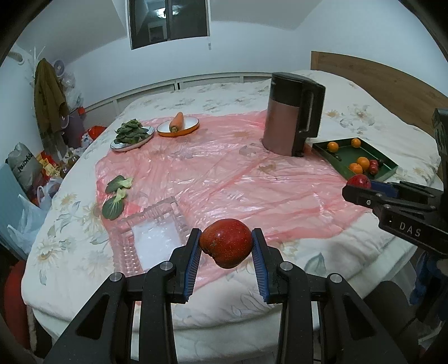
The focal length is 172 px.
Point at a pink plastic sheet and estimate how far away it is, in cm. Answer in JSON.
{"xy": [224, 179], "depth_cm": 37.9}
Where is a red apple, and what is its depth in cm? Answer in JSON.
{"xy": [225, 242], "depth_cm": 9.8}
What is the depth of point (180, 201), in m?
0.340
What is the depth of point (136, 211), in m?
0.327
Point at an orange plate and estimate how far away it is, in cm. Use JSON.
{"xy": [190, 124], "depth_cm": 64.8}
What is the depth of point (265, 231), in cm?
26.1
